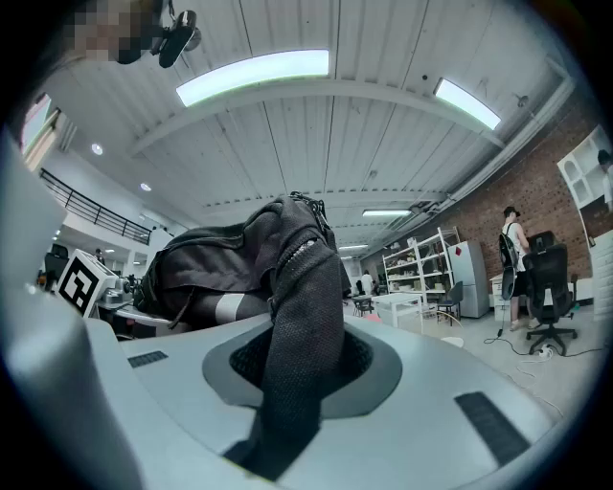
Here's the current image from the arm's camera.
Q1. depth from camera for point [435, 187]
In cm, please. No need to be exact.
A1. Maybe 257 cm.

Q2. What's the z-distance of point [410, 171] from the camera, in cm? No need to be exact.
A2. 220 cm from the camera.

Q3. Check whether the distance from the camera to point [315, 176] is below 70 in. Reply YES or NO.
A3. NO.

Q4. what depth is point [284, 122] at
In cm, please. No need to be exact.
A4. 140 cm, roughly.

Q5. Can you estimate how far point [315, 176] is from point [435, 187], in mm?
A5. Roughly 2834 mm in a straight line.

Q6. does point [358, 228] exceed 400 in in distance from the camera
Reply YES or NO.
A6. NO.

